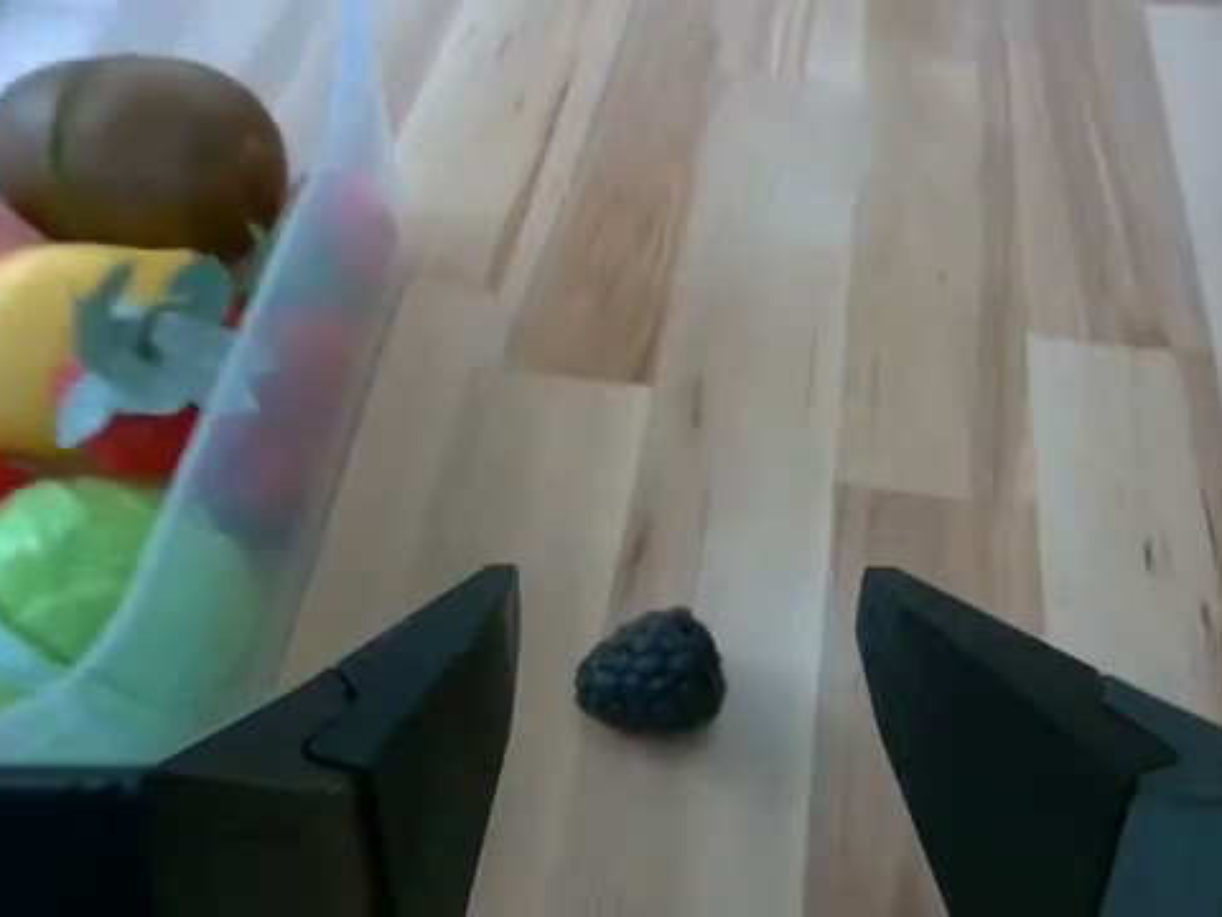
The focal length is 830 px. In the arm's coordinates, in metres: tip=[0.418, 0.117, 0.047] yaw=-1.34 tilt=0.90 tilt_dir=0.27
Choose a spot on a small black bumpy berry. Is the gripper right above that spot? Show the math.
Small black bumpy berry: at (653, 686)
Spot straight below the gripper: (704, 697)
Gap right in the picture ≈ -0.009 m
Gap up in the picture ≈ 0.001 m
Picture right, in the arm's axes = (cos(yaw), sin(yaw)) = (cos(-1.34), sin(-1.34)) = (0.229, -0.973)
Picture up, in the arm's axes = (-sin(yaw), cos(yaw)) = (0.973, 0.229)
Move = gap right × picture right + gap up × picture up = -0.009 × (0.229, -0.973) + 0.001 × (0.973, 0.229) = (-0.001, 0.009) m
New position = tip + move = (0.418, 0.117) + (-0.001, 0.009) = (0.417, 0.126) m
Length of the move = √((-0.001)² + 0.009²) = 0.009 m
Lined up (within 0.02 m)? 0.009 < 0.02, so yes
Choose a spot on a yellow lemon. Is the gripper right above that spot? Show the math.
Yellow lemon: at (1, 329)
Spot straight below the gripper: (704, 697)
Gap right in the picture ≈ -0.130 m
Gap up in the picture ≈ 0.062 m
Picture right, in the arm's axes = (cos(yaw), sin(yaw)) = (cos(-1.34), sin(-1.34)) = (0.229, -0.973)
Picture up, in the arm's axes = (-sin(yaw), cos(yaw)) = (0.973, 0.229)
Move = gap right × picture right + gap up × picture up = -0.130 × (0.229, -0.973) + 0.062 × (0.973, 0.229) = (0.031, 0.141) m
New position = tip + move = (0.418, 0.117) + (0.031, 0.141) = (0.449, 0.258) m
Length of the move = √(0.031² + 0.141²) = 0.144 m
Lined up (within 0.02 m)? 0.144 ≥ 0.02, so no
